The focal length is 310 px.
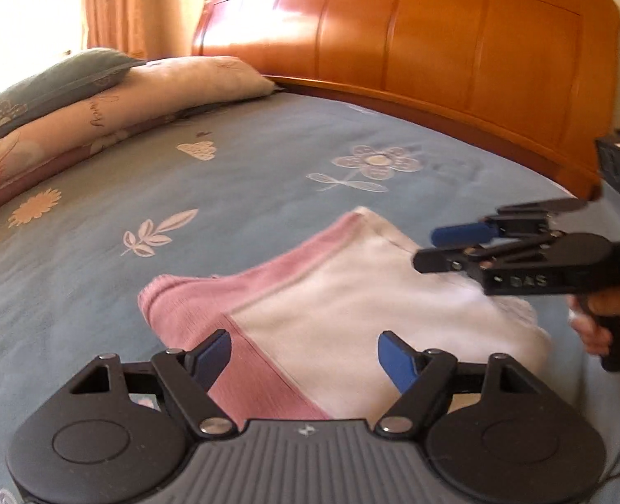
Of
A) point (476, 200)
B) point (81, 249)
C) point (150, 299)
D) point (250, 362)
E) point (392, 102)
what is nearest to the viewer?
point (250, 362)

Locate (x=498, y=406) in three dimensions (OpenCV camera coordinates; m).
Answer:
(0.046, 0.037, 0.057)

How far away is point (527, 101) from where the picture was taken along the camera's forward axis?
1.668 ft

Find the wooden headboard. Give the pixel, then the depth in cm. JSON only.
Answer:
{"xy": [433, 55], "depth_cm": 60.8}

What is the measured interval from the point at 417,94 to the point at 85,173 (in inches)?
30.01

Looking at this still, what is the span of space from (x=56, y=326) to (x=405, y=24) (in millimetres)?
913

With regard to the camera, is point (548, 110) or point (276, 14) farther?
point (276, 14)

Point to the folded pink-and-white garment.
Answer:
[351,311]

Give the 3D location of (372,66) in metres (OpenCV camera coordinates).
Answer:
(0.172, -0.514, 0.722)

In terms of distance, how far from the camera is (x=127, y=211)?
315 millimetres

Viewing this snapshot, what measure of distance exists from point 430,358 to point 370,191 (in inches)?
11.06

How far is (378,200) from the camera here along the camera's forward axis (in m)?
0.340

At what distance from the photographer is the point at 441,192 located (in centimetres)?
36.2

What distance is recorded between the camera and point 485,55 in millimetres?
523

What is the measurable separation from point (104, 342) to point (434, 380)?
23.3cm

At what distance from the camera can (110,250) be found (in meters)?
0.269

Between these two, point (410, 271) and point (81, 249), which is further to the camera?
point (81, 249)

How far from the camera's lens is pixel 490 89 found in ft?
1.829

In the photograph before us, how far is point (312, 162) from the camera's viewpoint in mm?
398
